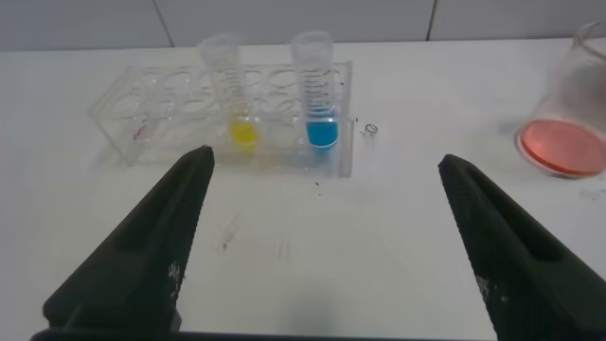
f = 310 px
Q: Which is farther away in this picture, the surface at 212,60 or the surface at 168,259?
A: the surface at 212,60
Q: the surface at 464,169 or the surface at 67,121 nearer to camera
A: the surface at 464,169
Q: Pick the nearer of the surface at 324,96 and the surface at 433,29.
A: the surface at 324,96
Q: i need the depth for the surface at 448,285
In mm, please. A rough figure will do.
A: 219 mm
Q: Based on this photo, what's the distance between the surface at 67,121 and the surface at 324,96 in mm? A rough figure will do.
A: 365 mm
